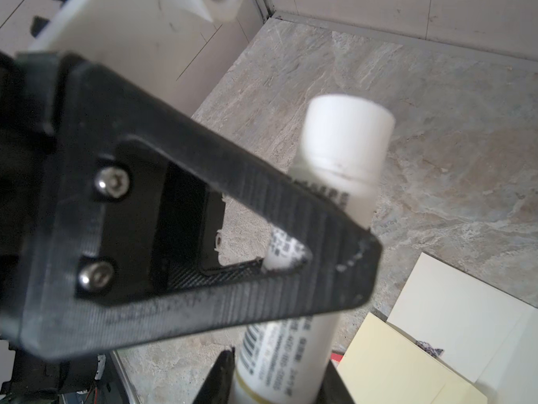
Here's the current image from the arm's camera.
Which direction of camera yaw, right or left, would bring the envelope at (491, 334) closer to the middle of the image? right
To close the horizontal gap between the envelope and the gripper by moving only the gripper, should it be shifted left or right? right
